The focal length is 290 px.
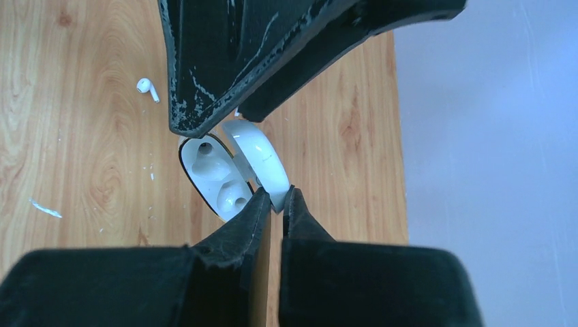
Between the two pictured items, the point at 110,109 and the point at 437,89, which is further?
the point at 437,89

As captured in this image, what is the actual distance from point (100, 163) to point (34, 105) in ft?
0.28

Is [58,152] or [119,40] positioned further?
[119,40]

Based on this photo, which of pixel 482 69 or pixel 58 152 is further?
pixel 482 69

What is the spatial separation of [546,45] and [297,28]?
1.760 feet

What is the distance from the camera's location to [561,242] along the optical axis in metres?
0.41

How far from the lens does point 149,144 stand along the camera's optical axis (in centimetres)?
35.8

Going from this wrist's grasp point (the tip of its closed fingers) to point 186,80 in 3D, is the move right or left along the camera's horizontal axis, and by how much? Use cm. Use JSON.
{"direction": "left", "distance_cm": 2.8}

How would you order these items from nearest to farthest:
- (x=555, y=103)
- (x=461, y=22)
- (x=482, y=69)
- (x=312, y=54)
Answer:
(x=312, y=54) < (x=555, y=103) < (x=482, y=69) < (x=461, y=22)

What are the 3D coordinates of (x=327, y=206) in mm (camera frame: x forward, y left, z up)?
(499, -71, -75)

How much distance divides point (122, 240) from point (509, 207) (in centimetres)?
55.8

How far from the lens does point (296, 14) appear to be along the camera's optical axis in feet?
0.27

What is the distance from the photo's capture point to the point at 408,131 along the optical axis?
61.9cm

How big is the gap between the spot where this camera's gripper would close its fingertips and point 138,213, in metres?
0.26

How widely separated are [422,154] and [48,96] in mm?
603

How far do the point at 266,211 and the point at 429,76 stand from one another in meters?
0.59

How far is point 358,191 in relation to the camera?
1.783 ft

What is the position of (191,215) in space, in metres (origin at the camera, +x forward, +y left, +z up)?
(0.376, 0.121, -0.069)

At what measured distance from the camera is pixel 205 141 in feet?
0.43

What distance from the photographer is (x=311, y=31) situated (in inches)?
3.34

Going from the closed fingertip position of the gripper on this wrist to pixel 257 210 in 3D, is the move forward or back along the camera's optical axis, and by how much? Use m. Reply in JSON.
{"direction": "back", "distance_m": 0.039}

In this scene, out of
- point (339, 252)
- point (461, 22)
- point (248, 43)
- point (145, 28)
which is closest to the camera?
point (339, 252)

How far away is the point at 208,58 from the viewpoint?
95 mm

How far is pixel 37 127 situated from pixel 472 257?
0.65 m

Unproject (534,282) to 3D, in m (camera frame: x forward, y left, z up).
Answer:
(0.430, -0.369, -0.179)

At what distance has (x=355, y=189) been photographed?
538 mm

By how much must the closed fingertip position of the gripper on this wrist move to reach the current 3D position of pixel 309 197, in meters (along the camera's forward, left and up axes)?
(0.330, -0.044, -0.040)
